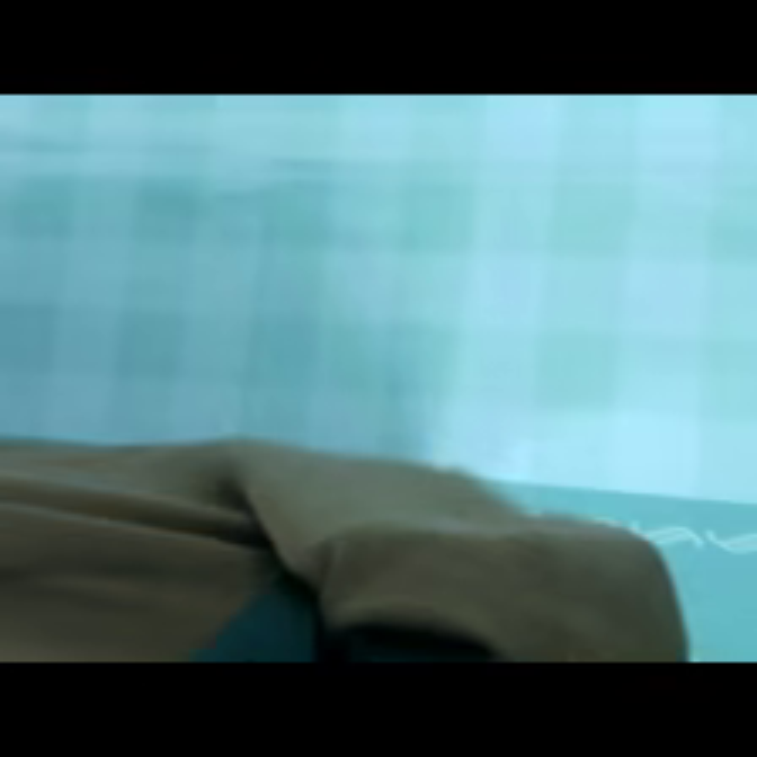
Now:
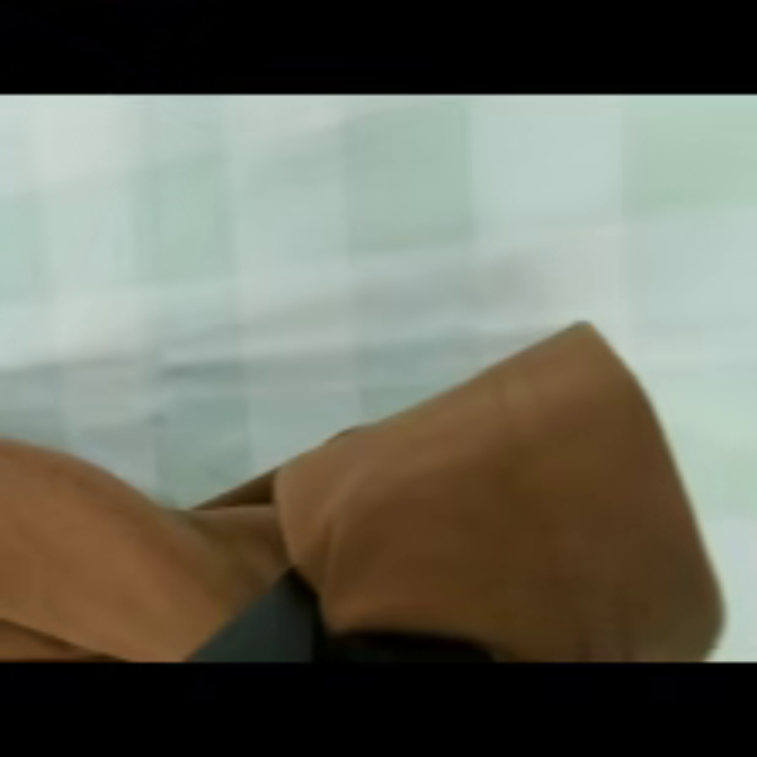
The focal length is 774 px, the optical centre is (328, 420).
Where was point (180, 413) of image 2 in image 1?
[268, 184]
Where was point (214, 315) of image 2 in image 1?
[304, 129]
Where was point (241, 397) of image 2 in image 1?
[312, 177]
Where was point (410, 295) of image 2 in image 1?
[426, 130]
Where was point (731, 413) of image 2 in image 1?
[580, 202]
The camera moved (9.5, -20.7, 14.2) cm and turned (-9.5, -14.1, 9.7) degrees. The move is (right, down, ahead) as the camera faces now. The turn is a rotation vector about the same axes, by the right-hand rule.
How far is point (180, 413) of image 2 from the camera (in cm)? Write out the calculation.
In image 1: (268, 184)
Lens distortion: small
With the camera's turn undone = (268, 184) rotated by (9.5, 14.1, -9.7) degrees = (408, 31)
Disparity in y = 31 - 413 = -382 px
Pixels from centre = 31 - 420 = -389 px
Depth = (focal length * move down - pixels from centre * move ahead) / disparity = (774 * (-20.7) - (-389) * 14.2) / (-382) = (-16021.8 - (-5523.8)) / (-382) = -10498 / (-382) = 27.5 cm
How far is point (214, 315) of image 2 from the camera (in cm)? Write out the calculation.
In image 1: (304, 129)
Lens distortion: small
With the camera's turn undone = (304, 129) rotated by (9.5, 14.1, -9.7) degrees = (437, -42)
Disparity in y = -42 - 315 = -357 px
Pixels from centre = -42 - 420 = -462 px
Depth = (focal length * move down - pixels from centre * move ahead) / disparity = (774 * (-20.7) - (-462) * 14.2) / (-357) = (-16021.8 - (-6560.4)) / (-357) = -9461.4 / (-357) = 26.5 cm
